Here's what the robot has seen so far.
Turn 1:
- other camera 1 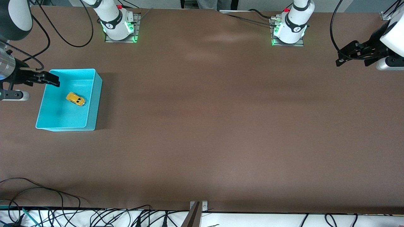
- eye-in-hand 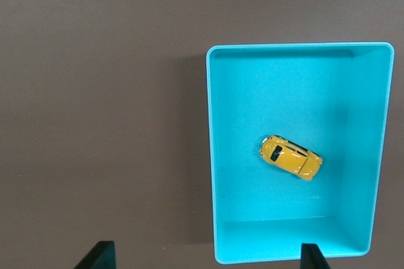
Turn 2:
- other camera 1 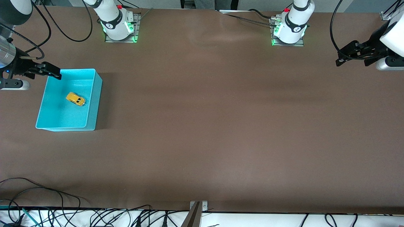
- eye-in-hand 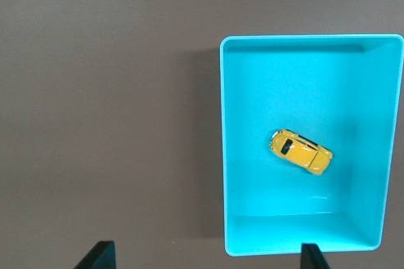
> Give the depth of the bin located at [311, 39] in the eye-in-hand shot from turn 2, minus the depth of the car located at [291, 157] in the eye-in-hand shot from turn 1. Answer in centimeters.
-9.0 cm
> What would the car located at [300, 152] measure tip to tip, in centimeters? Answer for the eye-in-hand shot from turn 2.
10.8 cm
